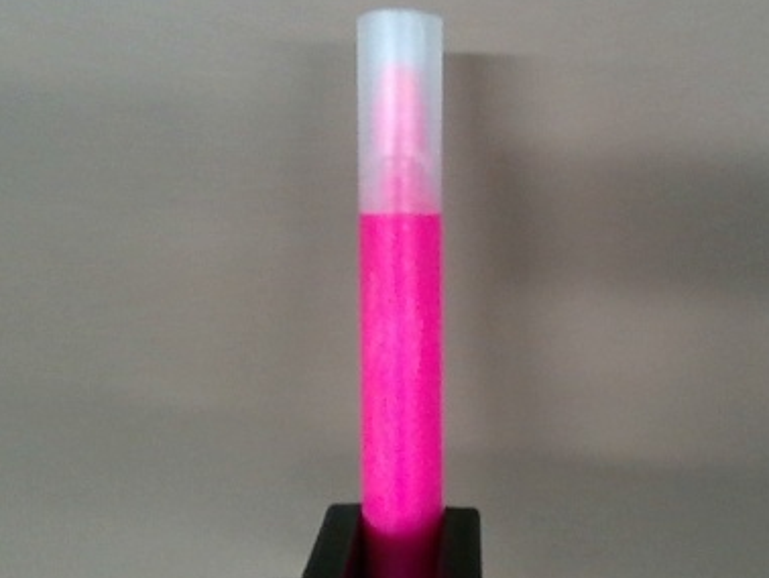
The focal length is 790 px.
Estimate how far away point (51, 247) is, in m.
0.197
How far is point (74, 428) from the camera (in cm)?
21.1
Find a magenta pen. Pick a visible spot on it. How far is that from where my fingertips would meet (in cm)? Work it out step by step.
Where the fingertips would meet: pixel (407, 556), depth ~ 16.4 cm
Magenta pen: pixel (397, 369), depth ~ 14.5 cm
Forward = object depth - fingertip depth = 14.5 - 16.4 = -1.9 cm
Right of the fingertips ~ 0.0 cm
Down from the fingertips ~ -4.1 cm
Straight-line distance = sqrt(forward**2 + right**2 + down**2) = sqrt((-1.9)**2 + 0.0**2 + (-4.1)**2) = 4.5 cm
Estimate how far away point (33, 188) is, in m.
0.192
